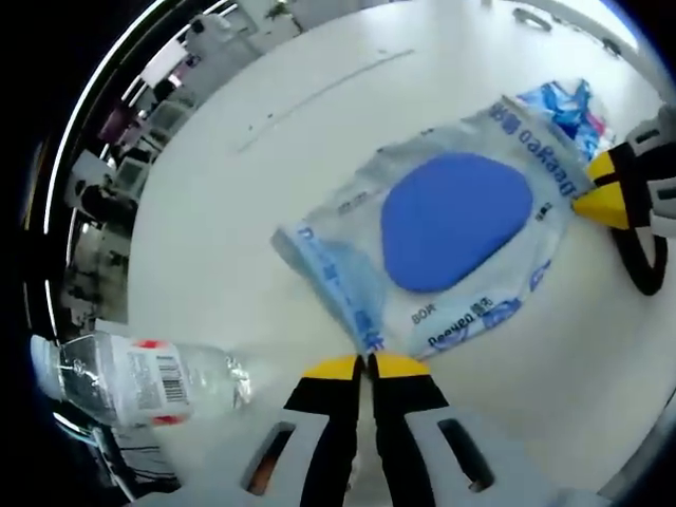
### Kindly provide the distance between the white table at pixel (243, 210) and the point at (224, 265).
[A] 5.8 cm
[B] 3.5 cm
[A] 5.8 cm

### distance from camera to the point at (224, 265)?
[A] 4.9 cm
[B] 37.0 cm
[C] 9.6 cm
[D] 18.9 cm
[D] 18.9 cm

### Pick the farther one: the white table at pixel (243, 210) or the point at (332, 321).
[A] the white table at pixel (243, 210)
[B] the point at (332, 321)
[A] the white table at pixel (243, 210)

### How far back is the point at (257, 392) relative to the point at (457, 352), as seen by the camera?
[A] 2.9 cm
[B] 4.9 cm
[A] 2.9 cm

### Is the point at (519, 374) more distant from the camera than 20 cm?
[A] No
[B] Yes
[A] No

